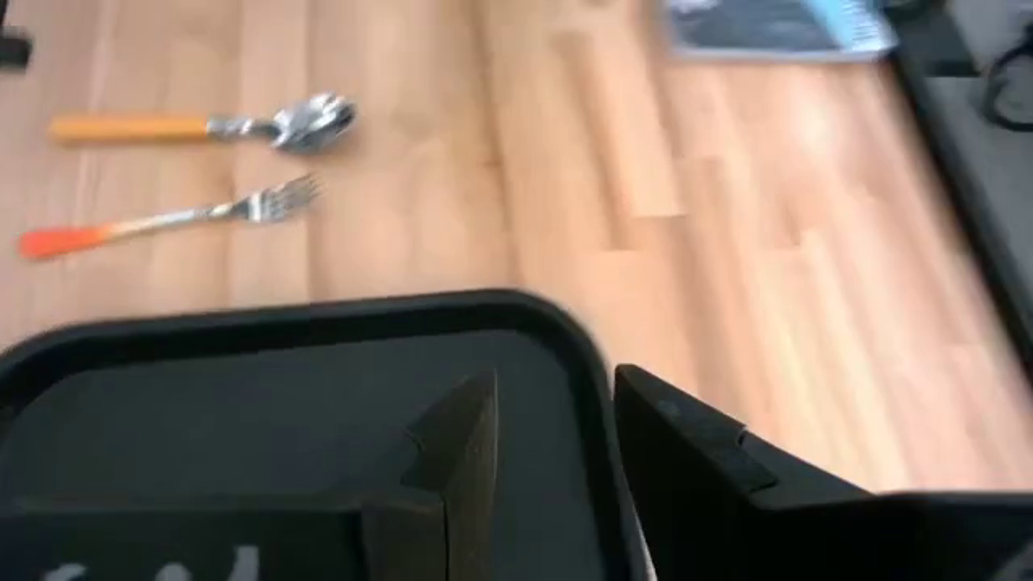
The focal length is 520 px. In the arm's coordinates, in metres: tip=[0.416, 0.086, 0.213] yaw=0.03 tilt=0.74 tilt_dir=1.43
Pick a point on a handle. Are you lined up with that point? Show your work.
Handle: at (73, 129)
Going straight down, the gripper lands at: (475, 456)
Offset right in the picture ≈ -0.270 m
Offset up in the picture ≈ 0.198 m
Picture right, in the arm's axes = (cos(yaw), sin(yaw)) = (cos(0.03), sin(0.03)) = (1.000, 0.030)
Picture up, in the arm's axes = (-sin(yaw), cos(yaw)) = (-0.030, 1.000)
Move = offset right × picture right + offset up × picture up = -0.270 × (1.000, 0.030) + 0.198 × (-0.030, 1.000) = (-0.276, 0.190) m
Goal = tip + move = (0.416, 0.086) + (-0.276, 0.190) = (0.140, 0.276) m
Distance to move = √((-0.276)² + 0.190²) = 0.335 m
Lined up (within 0.02 m)? 0.335 ≥ 0.02, so no
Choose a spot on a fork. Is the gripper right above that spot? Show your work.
Fork: at (270, 204)
Going straight down, the gripper lands at: (475, 456)
Offset right in the picture ≈ -0.143 m
Offset up in the picture ≈ 0.159 m
Picture right, in the arm's axes = (cos(yaw), sin(yaw)) = (cos(0.03), sin(0.03)) = (1.000, 0.030)
Picture up, in the arm's axes = (-sin(yaw), cos(yaw)) = (-0.030, 1.000)
Move = offset right × picture right + offset up × picture up = -0.143 × (1.000, 0.030) + 0.159 × (-0.030, 1.000) = (-0.148, 0.155) m
Goal = tip + move = (0.416, 0.086) + (-0.148, 0.155) = (0.268, 0.241) m
Distance to move = √((-0.148)² + 0.155²) = 0.214 m
Lined up (within 0.02 m)? 0.214 ≥ 0.02, so no
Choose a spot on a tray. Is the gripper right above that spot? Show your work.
Tray: at (242, 402)
Going straight down, the gripper lands at: (475, 456)
Offset right in the picture ≈ -0.137 m
Offset up in the picture ≈ 0.027 m
Picture right, in the arm's axes = (cos(yaw), sin(yaw)) = (cos(0.03), sin(0.03)) = (1.000, 0.030)
Picture up, in the arm's axes = (-sin(yaw), cos(yaw)) = (-0.030, 1.000)
Move = offset right × picture right + offset up × picture up = -0.137 × (1.000, 0.030) + 0.027 × (-0.030, 1.000) = (-0.138, 0.023) m
Goal = tip + move = (0.416, 0.086) + (-0.138, 0.023) = (0.278, 0.109) m
Distance to move = √((-0.138)² + 0.023²) = 0.140 m
Lined up (within 0.02 m)? 0.140 ≥ 0.02, so no
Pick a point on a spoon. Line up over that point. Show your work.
Spoon: at (310, 123)
Going straight down, the gripper lands at: (475, 456)
Offset right in the picture ≈ -0.123 m
Offset up in the picture ≈ 0.219 m
Picture right, in the arm's axes = (cos(yaw), sin(yaw)) = (cos(0.03), sin(0.03)) = (1.000, 0.030)
Picture up, in the arm's axes = (-sin(yaw), cos(yaw)) = (-0.030, 1.000)
Move = offset right × picture right + offset up × picture up = -0.123 × (1.000, 0.030) + 0.219 × (-0.030, 1.000) = (-0.130, 0.215) m
Goal = tip + move = (0.416, 0.086) + (-0.130, 0.215) = (0.286, 0.301) m
Distance to move = √((-0.130)² + 0.215²) = 0.251 m
Lined up already (within 0.02 m)? 0.251 ≥ 0.02, so no
